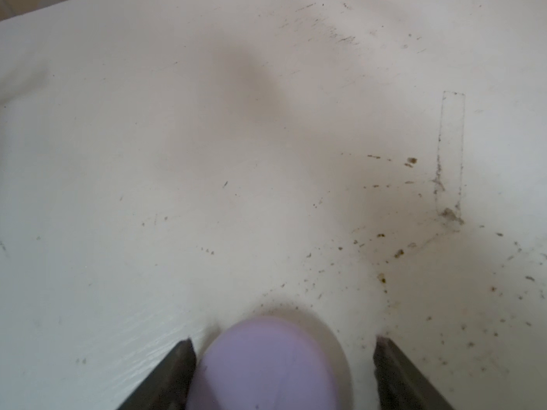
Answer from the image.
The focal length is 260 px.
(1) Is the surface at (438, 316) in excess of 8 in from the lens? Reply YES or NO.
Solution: NO
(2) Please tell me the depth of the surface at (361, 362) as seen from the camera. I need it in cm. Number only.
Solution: 9.7
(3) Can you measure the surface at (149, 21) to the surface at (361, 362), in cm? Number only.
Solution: 28.1
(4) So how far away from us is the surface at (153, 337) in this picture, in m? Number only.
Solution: 0.110
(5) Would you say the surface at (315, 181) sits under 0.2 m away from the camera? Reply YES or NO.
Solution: YES
